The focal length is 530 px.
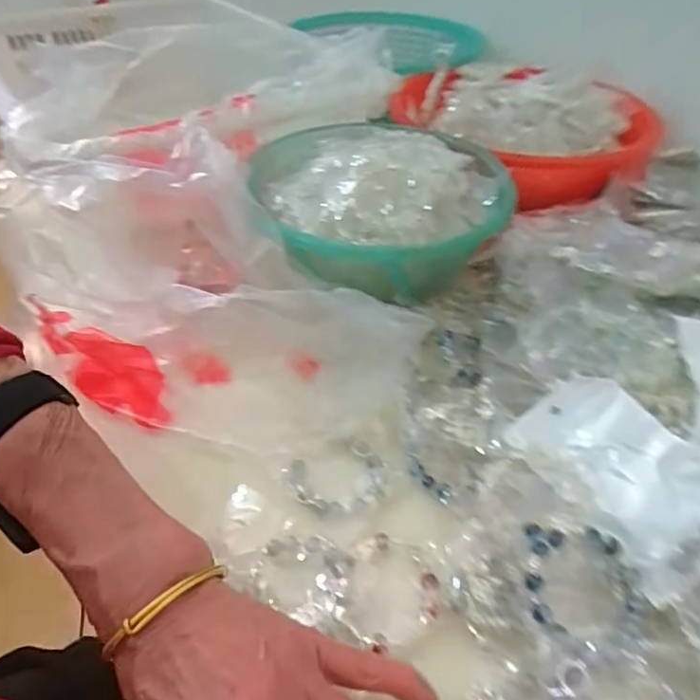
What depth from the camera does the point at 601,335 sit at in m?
0.383

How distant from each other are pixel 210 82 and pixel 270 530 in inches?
20.69

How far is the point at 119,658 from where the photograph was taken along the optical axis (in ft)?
0.756

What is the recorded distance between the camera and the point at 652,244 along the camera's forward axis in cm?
45.5

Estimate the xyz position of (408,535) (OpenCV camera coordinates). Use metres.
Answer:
(0.035, 0.113, 0.321)

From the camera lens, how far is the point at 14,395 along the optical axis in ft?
0.890

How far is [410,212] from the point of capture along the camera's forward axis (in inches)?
15.68

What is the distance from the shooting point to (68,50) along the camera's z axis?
483mm

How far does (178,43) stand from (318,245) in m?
0.324

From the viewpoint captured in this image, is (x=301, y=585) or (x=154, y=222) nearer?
(x=301, y=585)

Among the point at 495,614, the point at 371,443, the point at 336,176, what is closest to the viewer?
the point at 495,614

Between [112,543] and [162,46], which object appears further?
[162,46]

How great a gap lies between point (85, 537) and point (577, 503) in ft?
0.854

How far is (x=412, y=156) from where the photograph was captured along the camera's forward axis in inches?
17.11

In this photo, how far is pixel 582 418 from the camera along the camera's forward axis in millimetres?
336

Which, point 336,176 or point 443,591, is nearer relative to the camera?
point 443,591

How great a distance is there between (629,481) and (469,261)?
272 mm

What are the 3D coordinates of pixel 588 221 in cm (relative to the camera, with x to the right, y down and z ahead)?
(22.5, -12.1, 49.7)

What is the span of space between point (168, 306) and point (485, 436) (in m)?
0.220

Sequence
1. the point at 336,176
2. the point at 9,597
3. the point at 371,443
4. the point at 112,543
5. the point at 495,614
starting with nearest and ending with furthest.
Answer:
the point at 112,543 < the point at 495,614 < the point at 371,443 < the point at 336,176 < the point at 9,597

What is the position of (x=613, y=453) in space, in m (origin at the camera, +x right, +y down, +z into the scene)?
(0.159, 0.063, 0.318)

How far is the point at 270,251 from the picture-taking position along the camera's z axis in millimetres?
383

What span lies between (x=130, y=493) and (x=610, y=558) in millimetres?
259
